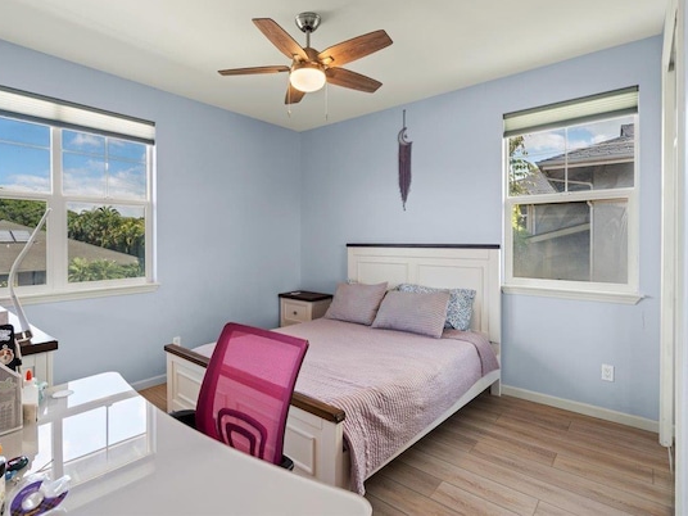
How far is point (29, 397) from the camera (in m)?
1.191
